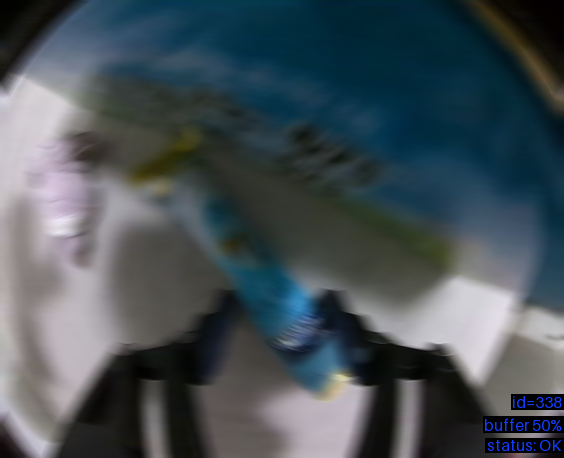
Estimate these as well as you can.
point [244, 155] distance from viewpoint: 11.9 centimeters
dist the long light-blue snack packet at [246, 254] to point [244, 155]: 5.9 centimeters
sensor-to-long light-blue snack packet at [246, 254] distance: 10.3 centimeters
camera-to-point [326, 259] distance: 12.0 centimeters
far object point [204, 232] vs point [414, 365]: point [204, 232]
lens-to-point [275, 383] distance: 11.3 centimeters
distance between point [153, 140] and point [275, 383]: 17.8 centimeters
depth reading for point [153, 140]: 11.7 centimeters
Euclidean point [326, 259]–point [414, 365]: 7.4 centimeters
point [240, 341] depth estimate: 11.3 centimeters
